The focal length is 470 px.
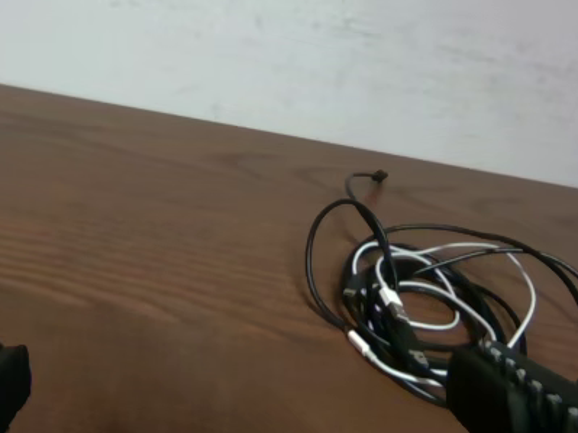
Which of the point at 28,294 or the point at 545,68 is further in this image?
the point at 545,68

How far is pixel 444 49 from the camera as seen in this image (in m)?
0.57

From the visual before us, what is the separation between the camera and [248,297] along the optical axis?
351mm

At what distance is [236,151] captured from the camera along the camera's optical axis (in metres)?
0.55

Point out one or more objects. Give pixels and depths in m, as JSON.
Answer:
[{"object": "pale wall", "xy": [209, 28], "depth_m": 0.547}]

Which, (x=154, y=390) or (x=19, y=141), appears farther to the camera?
(x=19, y=141)

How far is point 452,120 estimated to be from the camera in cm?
61.5

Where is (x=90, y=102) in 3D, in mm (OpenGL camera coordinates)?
(-256, 147, -579)

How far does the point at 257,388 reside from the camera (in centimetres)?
28.8

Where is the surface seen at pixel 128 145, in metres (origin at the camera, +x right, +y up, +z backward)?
(-0.178, 0.078, -0.504)

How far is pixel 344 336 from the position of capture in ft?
1.12

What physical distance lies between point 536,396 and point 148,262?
1.038ft

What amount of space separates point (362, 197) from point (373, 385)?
245 millimetres

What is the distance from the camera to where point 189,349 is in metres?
0.30

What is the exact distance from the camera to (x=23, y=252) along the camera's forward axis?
0.33 meters

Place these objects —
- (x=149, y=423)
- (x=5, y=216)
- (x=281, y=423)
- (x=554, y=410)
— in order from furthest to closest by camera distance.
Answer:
(x=5, y=216) > (x=281, y=423) > (x=149, y=423) > (x=554, y=410)

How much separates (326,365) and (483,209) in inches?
12.83

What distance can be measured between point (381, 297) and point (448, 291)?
8.8 centimetres
